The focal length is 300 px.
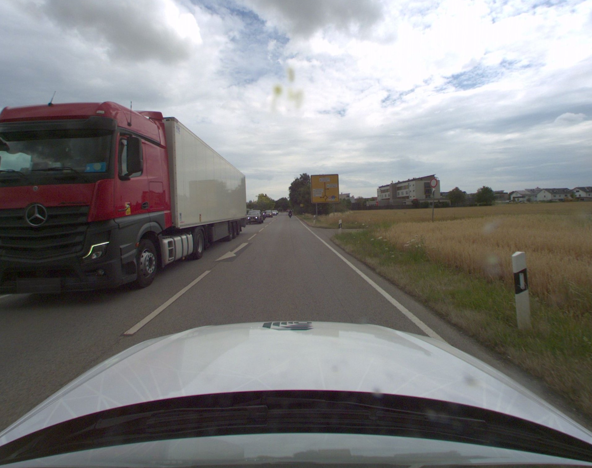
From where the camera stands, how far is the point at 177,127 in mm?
8125

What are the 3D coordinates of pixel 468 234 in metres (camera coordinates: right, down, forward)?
(4.99, -0.01, 9.04)

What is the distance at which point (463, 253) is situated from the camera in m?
7.21

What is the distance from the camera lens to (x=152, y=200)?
648cm

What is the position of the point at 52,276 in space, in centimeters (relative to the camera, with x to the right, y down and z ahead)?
(-453, 78, 547)

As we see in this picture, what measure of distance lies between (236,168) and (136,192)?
11937 millimetres

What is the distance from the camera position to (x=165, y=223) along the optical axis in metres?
6.99

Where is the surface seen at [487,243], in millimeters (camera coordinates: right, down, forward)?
(4946, 210, 8089)

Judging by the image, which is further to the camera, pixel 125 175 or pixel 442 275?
pixel 442 275

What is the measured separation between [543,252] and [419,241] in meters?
3.53

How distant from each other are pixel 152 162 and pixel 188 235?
134 inches

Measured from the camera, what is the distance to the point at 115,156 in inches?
234

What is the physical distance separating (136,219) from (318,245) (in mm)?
7913

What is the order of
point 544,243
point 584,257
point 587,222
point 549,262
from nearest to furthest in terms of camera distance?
point 549,262 → point 584,257 → point 544,243 → point 587,222

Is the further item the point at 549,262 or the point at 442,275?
the point at 442,275

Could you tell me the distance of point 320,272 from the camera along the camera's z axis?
291 inches

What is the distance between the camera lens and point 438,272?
6.59 meters

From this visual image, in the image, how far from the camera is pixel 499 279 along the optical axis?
6.16 meters

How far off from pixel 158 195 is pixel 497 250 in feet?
25.2

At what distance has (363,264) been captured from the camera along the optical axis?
8182 millimetres

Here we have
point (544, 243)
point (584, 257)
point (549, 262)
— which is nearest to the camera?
point (549, 262)

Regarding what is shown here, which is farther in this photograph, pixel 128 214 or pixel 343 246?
pixel 343 246

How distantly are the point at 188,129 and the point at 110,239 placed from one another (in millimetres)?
4640
